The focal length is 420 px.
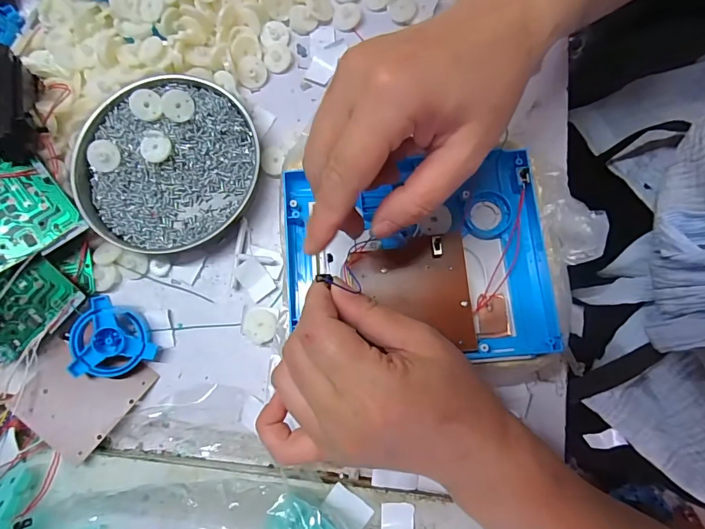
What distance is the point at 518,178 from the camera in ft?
0.90

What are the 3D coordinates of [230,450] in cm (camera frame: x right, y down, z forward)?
(-8.5, 12.9, 29.3)

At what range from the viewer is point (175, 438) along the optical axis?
29.6 cm

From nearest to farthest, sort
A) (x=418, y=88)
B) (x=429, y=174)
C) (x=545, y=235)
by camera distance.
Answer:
1. (x=418, y=88)
2. (x=429, y=174)
3. (x=545, y=235)

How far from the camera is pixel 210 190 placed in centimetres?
32.7

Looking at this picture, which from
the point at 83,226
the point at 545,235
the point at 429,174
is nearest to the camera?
the point at 429,174

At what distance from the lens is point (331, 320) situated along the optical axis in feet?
0.64

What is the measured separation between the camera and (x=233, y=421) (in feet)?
0.97

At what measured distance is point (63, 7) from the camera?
0.34m

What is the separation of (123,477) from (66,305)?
0.12 metres

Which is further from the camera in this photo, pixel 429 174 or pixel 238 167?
pixel 238 167

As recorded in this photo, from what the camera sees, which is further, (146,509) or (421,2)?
(421,2)

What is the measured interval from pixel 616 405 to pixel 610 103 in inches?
11.23

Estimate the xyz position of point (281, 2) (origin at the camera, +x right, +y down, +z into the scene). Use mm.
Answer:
(-57, -213, 342)

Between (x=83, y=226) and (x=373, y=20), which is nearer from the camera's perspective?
(x=83, y=226)

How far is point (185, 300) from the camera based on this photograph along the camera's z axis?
31.3cm

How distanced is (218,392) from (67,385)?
0.341 feet

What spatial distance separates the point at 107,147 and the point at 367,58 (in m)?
0.24

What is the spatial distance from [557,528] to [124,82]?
0.40 metres

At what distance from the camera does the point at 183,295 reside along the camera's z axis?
1.030 ft

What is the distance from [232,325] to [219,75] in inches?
7.83

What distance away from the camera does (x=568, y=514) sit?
196mm

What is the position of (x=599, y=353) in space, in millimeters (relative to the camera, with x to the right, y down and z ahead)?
(205, 74, 351)
